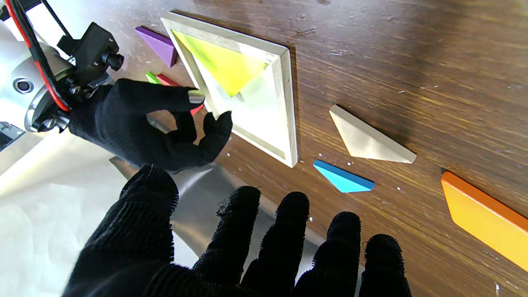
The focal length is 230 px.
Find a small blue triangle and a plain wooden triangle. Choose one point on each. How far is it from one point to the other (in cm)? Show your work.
Small blue triangle: pixel (342, 178), depth ≈ 24.1 cm
Plain wooden triangle: pixel (368, 142), depth ≈ 17.5 cm
Gap across the image ≈ 3.4 cm
Depth gap = 24.1 − 17.5 = 6.6 cm
Distance = √(gap across the image² + depth gap²) = √(3.4² + 6.6²) = 7.4 cm
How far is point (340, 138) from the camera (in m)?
0.207
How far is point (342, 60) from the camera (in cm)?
14.7
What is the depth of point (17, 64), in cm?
17.0
